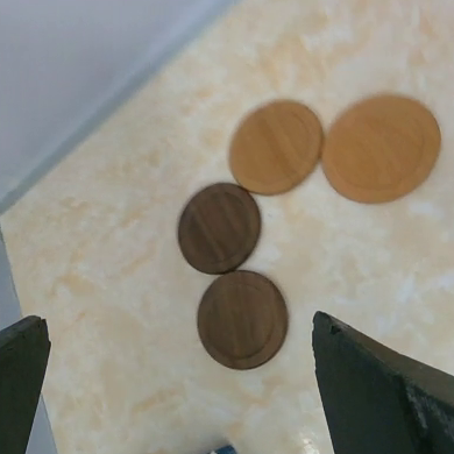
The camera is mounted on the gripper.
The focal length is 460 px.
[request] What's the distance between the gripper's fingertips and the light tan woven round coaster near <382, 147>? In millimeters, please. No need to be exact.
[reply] I'd put it at 299 millimeters.
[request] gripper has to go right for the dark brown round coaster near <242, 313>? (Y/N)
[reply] Y
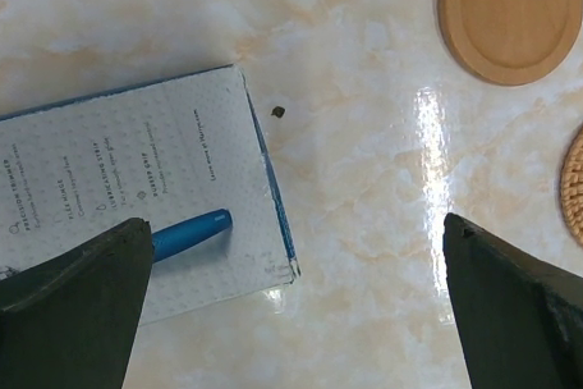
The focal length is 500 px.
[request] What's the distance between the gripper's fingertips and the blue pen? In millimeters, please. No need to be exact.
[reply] I'd put it at 105 millimeters.
